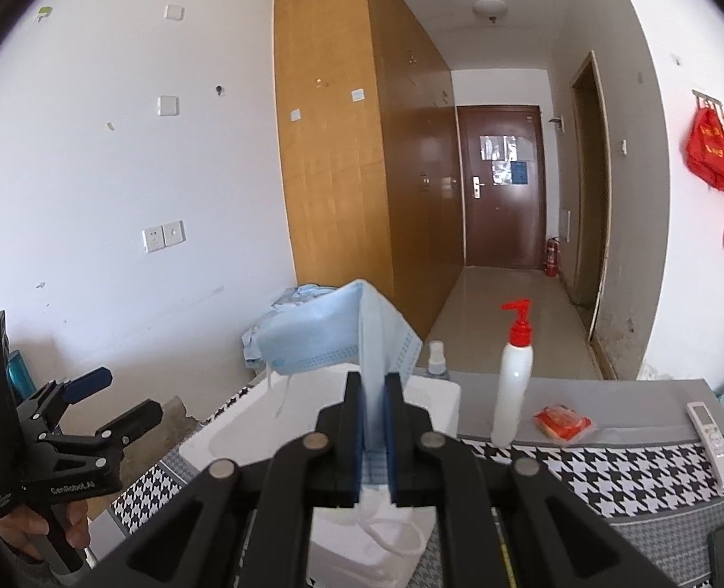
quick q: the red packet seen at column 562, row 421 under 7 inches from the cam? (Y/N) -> N
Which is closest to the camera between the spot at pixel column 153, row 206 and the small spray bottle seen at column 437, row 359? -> small spray bottle seen at column 437, row 359
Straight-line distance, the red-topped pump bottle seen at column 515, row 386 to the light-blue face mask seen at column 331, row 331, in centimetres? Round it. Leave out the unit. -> 26
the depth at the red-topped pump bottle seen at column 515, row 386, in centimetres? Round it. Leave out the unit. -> 31
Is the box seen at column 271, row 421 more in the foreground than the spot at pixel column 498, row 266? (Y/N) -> Y
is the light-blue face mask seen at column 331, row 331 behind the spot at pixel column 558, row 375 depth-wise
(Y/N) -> N
